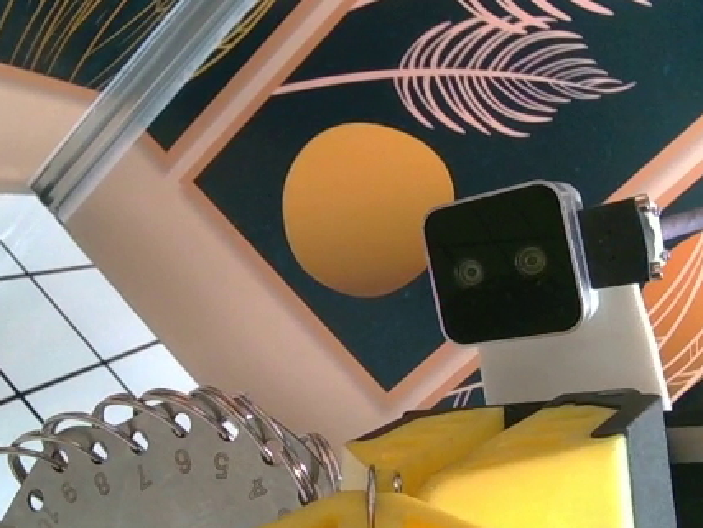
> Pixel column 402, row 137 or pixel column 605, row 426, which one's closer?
Pixel column 605, row 426.
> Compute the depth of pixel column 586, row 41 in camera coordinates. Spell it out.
Twenty-four inches.
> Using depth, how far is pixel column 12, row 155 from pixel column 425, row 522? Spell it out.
Twenty-seven inches.
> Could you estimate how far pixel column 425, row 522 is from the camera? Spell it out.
Three inches.
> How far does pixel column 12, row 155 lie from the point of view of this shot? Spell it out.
Twenty-six inches.
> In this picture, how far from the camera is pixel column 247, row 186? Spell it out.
Twenty-seven inches.
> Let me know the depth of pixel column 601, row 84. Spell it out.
Twenty-four inches.
